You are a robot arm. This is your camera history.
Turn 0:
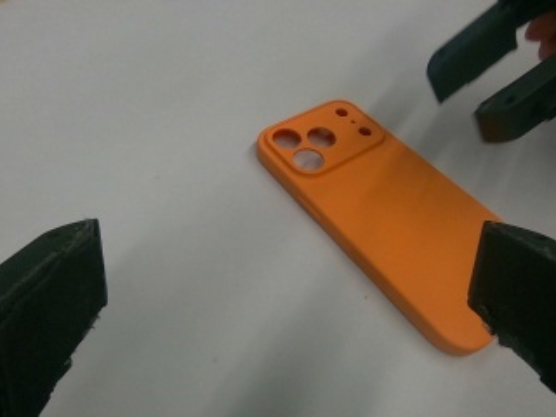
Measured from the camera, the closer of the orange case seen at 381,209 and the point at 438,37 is the orange case seen at 381,209.
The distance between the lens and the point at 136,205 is 8 in.
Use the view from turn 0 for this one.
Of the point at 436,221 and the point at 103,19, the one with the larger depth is the point at 103,19.
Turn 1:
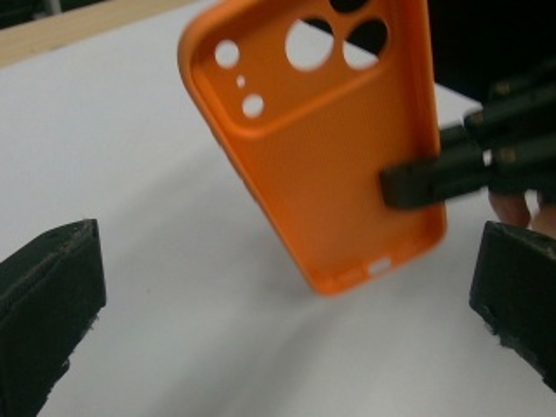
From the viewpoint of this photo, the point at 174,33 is 16 in away.
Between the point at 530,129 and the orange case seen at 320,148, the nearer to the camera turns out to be the orange case seen at 320,148.
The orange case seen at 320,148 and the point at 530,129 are 4 in apart.
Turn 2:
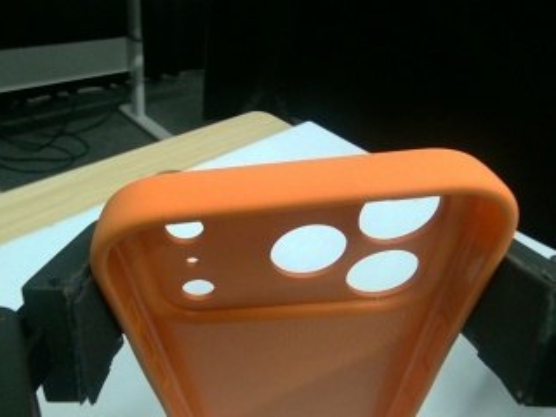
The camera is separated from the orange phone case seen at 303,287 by 4 in.
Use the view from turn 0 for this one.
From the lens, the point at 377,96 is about 11 in away.
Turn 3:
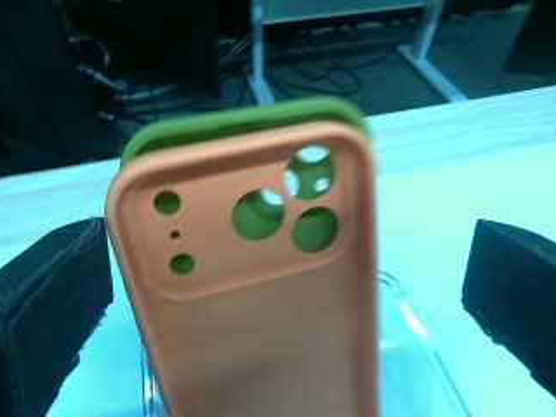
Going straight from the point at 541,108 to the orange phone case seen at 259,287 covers 16 in.
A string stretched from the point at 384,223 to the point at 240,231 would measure 7 in.
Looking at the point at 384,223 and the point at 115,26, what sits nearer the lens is the point at 384,223.
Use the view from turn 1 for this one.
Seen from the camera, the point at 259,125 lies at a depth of 5 in.
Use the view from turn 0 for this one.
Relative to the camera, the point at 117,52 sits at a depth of 11 in.
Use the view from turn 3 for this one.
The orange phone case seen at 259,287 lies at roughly 5 in from the camera.
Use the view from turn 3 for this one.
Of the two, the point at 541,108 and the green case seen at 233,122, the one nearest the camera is the green case seen at 233,122.
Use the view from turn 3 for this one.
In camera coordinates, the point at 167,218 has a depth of 4 in.
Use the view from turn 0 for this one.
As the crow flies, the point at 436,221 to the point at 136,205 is 6 in.
